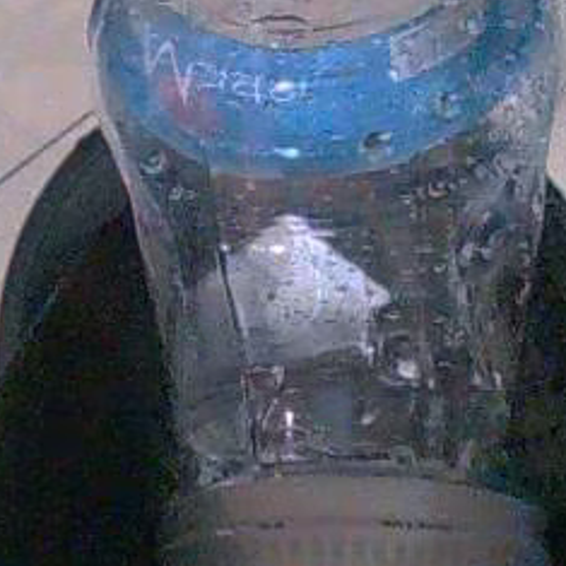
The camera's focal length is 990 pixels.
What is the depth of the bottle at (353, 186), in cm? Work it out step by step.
Physical size ≈ 3.1 cm
Edges: (132, 188), (544, 185)
Apparent size = √((544 - 132)² + (188 - 185)²) = 412 px
Depth = focal length × physical size / apparent size = 990 × 3.1 / 412 = 7.4 cm
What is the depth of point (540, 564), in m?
0.063
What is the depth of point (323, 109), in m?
0.068
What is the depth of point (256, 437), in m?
0.066
